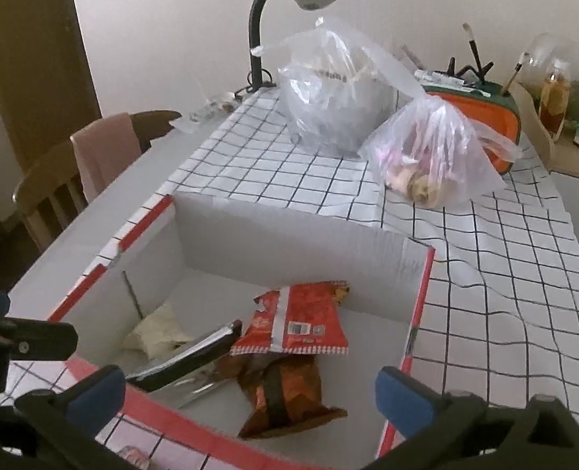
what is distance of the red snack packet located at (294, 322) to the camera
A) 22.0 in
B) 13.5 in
B) 13.5 in

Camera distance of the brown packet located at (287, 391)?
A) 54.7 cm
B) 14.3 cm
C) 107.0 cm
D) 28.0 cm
D) 28.0 cm

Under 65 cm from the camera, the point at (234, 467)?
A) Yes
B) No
A) Yes

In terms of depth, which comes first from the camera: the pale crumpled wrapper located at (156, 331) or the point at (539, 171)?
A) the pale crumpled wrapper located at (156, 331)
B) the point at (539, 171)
A) the pale crumpled wrapper located at (156, 331)

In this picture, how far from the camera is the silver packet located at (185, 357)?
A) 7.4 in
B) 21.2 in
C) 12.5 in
C) 12.5 in

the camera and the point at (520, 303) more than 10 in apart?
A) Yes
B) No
A) Yes

